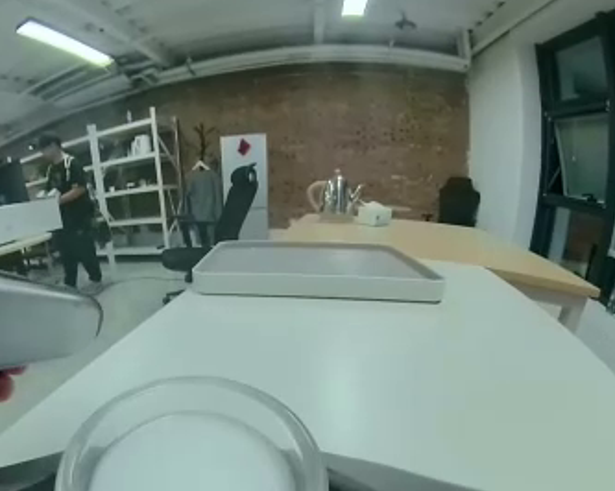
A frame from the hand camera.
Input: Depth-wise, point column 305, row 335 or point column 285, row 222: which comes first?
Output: Of point column 305, row 335 and point column 285, row 222, the one in front from the camera's view is point column 305, row 335.
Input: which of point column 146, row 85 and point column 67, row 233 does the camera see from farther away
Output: Between point column 146, row 85 and point column 67, row 233, the more distant from the lens is point column 146, row 85.
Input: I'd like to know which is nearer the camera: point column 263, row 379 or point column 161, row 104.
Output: The nearer to the camera, of point column 263, row 379 and point column 161, row 104, is point column 263, row 379.
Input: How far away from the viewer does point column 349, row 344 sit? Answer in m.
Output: The estimated depth of point column 349, row 344 from the camera is 0.29 m.
